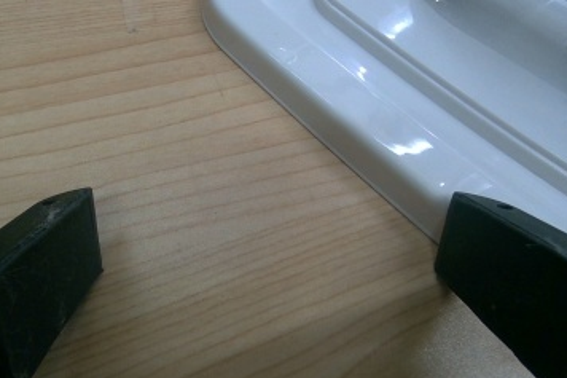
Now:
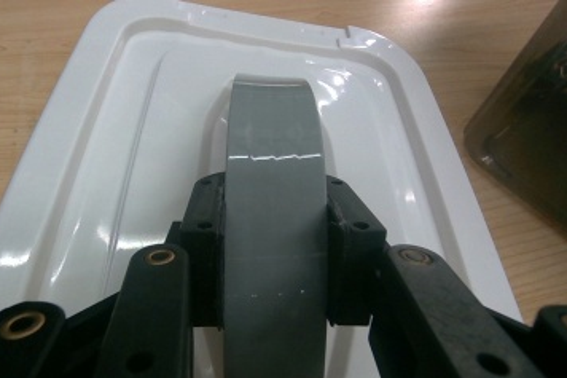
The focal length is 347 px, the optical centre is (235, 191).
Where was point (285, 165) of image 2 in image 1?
out of view
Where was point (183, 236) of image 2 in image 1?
on the gripper
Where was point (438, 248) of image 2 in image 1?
out of view
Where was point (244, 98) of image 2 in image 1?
out of view
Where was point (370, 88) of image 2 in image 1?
out of view
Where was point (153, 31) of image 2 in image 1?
out of view
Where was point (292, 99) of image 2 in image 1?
out of view
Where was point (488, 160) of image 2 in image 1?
out of view
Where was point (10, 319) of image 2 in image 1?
on the gripper
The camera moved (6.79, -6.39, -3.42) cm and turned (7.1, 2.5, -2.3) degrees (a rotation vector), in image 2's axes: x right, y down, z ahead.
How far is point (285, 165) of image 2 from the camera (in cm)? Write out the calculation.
Same point in image 1: out of view, so can't triangulate
Estimated depth: about 9.4 cm
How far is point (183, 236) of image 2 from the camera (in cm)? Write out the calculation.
Same point in image 1: it moves with the camera, so can't triangulate
Estimated depth: about 8.0 cm
